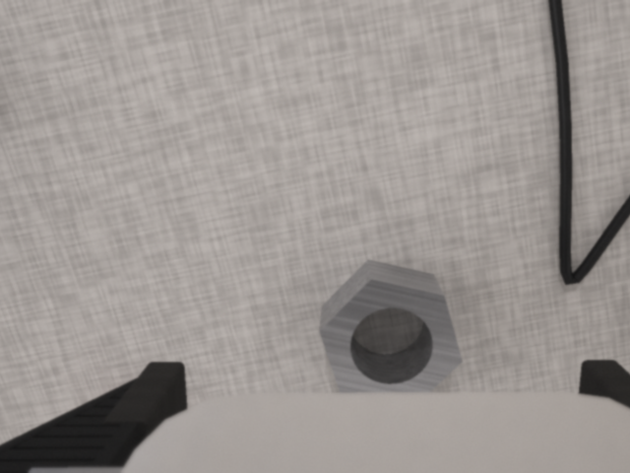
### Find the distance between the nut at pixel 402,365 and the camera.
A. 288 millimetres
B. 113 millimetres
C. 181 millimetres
C

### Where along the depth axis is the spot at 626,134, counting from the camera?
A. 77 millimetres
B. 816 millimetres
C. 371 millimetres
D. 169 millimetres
D

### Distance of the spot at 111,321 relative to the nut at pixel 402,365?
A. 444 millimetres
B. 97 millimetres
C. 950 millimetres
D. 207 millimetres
B

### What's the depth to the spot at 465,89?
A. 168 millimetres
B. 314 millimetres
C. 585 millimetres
A

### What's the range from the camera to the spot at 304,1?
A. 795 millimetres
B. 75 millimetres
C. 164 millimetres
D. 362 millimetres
C

